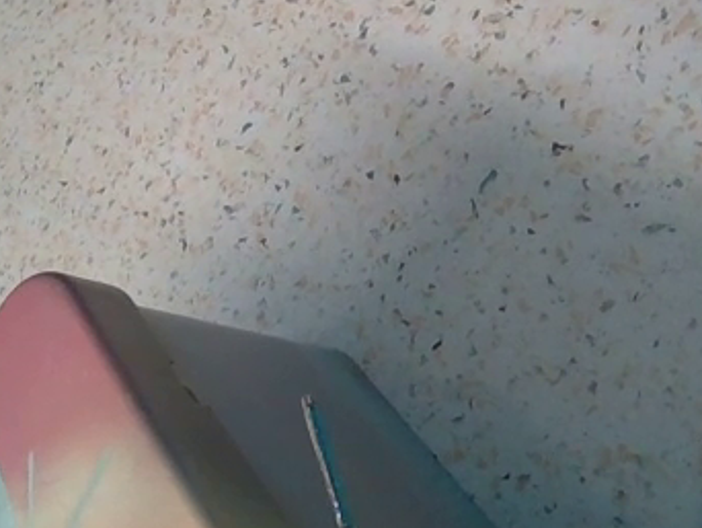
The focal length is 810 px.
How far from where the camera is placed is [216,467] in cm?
11.8

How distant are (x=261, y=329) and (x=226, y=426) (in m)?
0.09

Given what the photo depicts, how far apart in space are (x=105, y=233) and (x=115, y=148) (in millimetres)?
30

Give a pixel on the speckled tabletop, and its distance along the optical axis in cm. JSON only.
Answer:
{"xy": [635, 128], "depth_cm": 17.3}

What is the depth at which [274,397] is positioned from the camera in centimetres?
15.2

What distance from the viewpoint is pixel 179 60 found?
0.27 m

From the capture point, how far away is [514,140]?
0.19 metres

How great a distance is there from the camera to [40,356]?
5.39 inches

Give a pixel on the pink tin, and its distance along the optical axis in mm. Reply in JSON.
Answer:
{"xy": [21, 518], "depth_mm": 130}

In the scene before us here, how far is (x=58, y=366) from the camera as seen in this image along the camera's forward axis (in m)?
0.13

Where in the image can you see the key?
[333, 498]

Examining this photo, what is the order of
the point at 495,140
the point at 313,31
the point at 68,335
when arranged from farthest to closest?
the point at 313,31
the point at 495,140
the point at 68,335

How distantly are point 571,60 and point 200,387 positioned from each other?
0.11 metres

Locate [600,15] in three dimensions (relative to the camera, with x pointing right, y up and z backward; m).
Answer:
(0.057, 0.056, -0.184)

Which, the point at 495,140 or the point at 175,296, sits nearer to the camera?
the point at 495,140

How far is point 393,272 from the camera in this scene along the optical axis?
0.20 meters

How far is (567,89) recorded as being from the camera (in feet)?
0.61

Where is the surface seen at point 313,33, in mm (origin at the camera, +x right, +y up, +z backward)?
(-11, 66, -239)

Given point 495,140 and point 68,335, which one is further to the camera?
point 495,140
